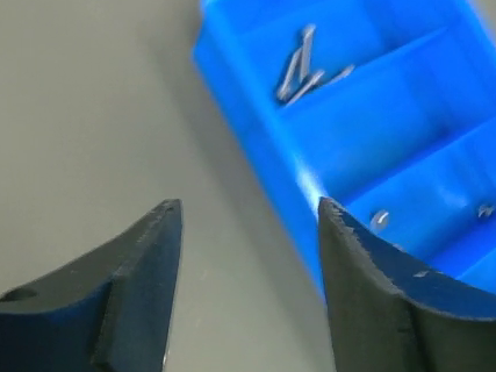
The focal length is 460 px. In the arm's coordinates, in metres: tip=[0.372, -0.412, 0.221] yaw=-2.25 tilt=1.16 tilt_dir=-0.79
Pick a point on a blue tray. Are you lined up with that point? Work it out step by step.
Blue tray: at (429, 152)
Where the gripper would land, going straight down: (182, 249)
Gap right in the image ≈ 0.187 m
Gap up in the image ≈ 0.075 m
Image right, in the arm's axes = (cos(yaw), sin(yaw)) = (cos(-2.25), sin(-2.25)) = (-0.628, -0.778)
Image up, in the arm's axes = (-sin(yaw), cos(yaw)) = (0.778, -0.628)
Move = gap right * image right + gap up * image up = 0.187 * (-0.628, -0.778) + 0.075 * (0.778, -0.628) = (-0.059, -0.193) m
New position = tip + move = (0.372, -0.412) + (-0.059, -0.193) = (0.313, -0.605) m
Distance to move = sqrt((-0.059)^2 + (-0.193)^2) = 0.202 m
Lined up (within 0.02 m)? 0.202 >= 0.02, so no
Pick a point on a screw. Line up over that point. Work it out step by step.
Screw: at (380, 220)
Where the gripper would land, going straight down: (182, 249)
Gap right in the image ≈ 0.160 m
Gap up in the image ≈ 0.025 m
Image right, in the arm's axes = (cos(yaw), sin(yaw)) = (cos(-2.25), sin(-2.25)) = (-0.628, -0.778)
Image up, in the arm's axes = (-sin(yaw), cos(yaw)) = (0.778, -0.628)
Move = gap right * image right + gap up * image up = 0.160 * (-0.628, -0.778) + 0.025 * (0.778, -0.628) = (-0.081, -0.140) m
New position = tip + move = (0.372, -0.412) + (-0.081, -0.140) = (0.291, -0.552) m
Distance to move = sqrt((-0.081)^2 + (-0.140)^2) = 0.162 m
Already lined up (within 0.02 m)? 0.162 >= 0.02, so no
